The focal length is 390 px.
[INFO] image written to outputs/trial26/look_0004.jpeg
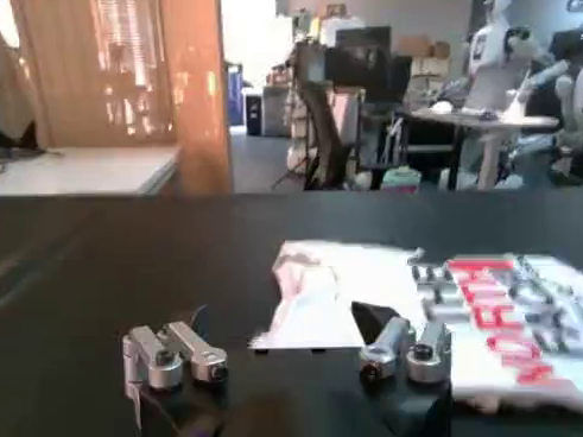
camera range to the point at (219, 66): 108 cm.
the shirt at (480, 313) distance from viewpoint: 34 cm.
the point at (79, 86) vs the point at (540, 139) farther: The point at (540, 139).
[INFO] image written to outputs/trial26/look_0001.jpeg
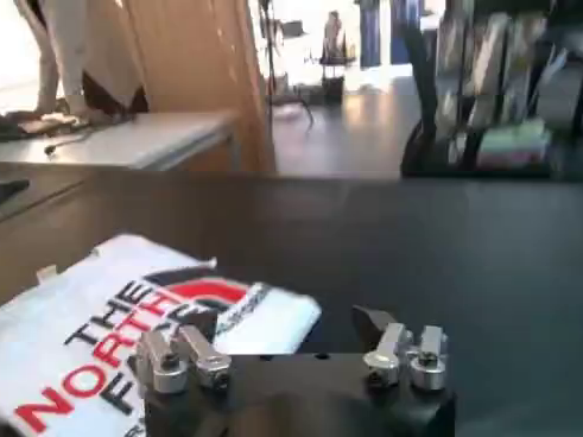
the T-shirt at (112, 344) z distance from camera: 30 cm.
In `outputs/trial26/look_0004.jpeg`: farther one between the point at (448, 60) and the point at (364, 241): The point at (448, 60).
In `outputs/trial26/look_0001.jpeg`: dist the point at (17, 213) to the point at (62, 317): 42 cm.
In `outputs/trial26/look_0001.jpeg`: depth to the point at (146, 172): 70 cm.
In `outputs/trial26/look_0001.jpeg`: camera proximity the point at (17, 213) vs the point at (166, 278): The point at (166, 278).
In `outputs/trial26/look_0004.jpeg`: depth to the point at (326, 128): 174 cm.
